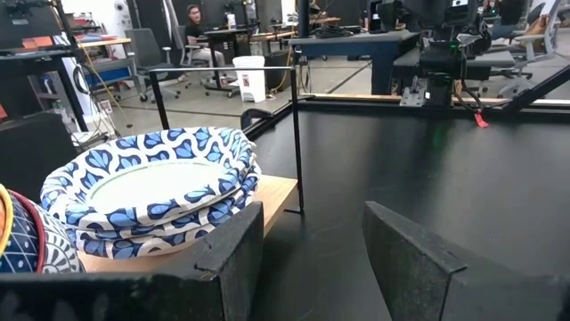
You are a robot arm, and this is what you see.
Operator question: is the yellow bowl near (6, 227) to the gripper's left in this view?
yes

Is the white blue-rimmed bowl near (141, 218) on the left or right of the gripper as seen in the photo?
left

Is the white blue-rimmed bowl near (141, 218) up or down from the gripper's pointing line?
down

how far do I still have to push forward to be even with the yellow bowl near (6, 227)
17 millimetres

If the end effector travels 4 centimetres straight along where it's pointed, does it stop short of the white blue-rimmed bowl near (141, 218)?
yes

